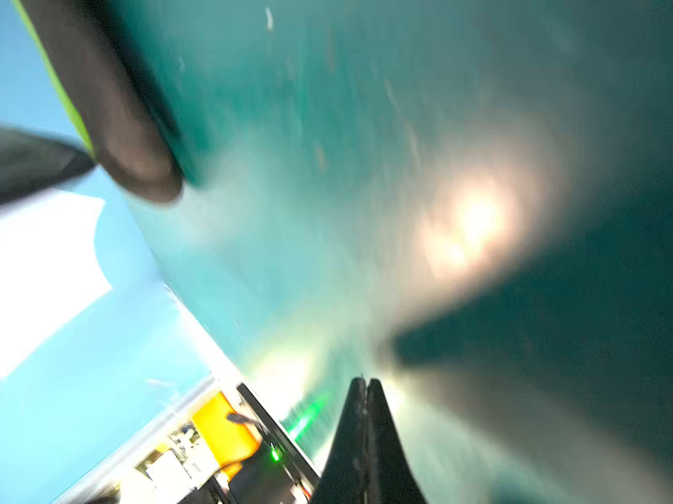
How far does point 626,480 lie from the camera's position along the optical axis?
0.052m

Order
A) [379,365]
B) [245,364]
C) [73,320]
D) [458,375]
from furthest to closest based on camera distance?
1. [73,320]
2. [245,364]
3. [379,365]
4. [458,375]

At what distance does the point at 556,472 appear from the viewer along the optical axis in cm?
6.4

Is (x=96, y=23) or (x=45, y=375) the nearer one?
(x=96, y=23)

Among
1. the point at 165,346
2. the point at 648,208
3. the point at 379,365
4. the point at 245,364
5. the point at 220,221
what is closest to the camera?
the point at 648,208

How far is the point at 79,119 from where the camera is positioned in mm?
114

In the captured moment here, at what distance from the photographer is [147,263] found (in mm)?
457

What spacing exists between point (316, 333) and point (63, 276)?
17.32 inches

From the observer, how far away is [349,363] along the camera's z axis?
115mm

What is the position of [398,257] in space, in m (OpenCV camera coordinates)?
(0.015, 0.001, 0.067)

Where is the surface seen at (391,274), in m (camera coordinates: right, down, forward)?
(0.014, 0.005, 0.072)

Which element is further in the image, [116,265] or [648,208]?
[116,265]

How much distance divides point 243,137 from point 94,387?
59.7cm

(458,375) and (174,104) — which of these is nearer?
(458,375)

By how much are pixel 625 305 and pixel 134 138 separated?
152 millimetres

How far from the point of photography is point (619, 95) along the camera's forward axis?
3.0cm

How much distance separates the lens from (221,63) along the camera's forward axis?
0.253ft

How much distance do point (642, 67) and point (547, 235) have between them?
0.021 meters

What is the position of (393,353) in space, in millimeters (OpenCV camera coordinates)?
(18, 30, 89)

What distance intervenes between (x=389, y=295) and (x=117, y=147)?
118mm

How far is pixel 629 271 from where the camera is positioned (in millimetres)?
37

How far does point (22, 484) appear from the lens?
1.559 ft

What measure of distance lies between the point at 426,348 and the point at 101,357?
0.582m
